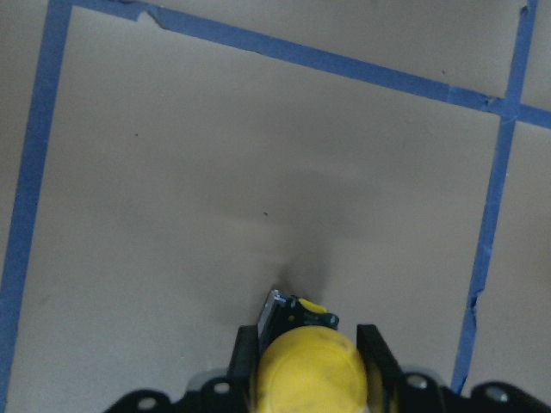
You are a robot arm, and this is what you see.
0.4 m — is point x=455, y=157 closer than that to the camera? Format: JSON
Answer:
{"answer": true}
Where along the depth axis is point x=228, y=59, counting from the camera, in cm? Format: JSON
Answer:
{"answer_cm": 20.0}
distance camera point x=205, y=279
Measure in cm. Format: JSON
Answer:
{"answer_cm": 20.5}
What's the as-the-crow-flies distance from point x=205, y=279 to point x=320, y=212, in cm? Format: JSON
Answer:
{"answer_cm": 6.9}
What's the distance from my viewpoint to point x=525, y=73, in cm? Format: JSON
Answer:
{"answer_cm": 22.8}
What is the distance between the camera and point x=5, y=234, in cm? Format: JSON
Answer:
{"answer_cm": 18.7}
